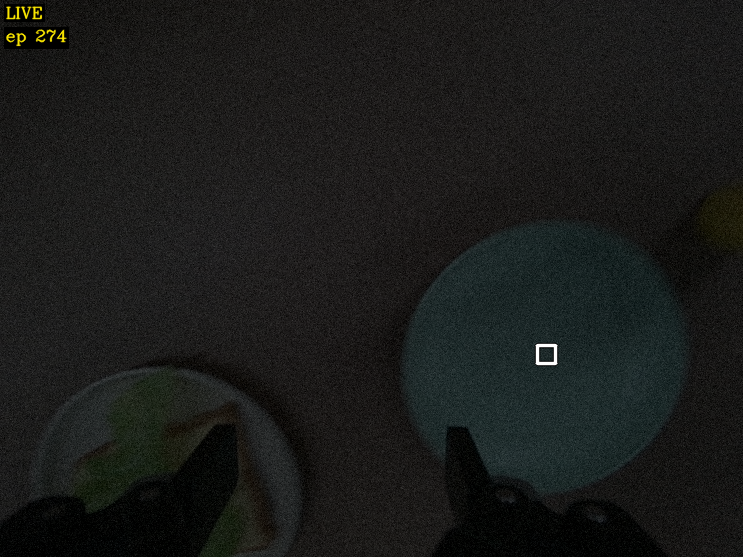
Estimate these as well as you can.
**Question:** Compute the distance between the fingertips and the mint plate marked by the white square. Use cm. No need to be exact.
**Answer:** 22

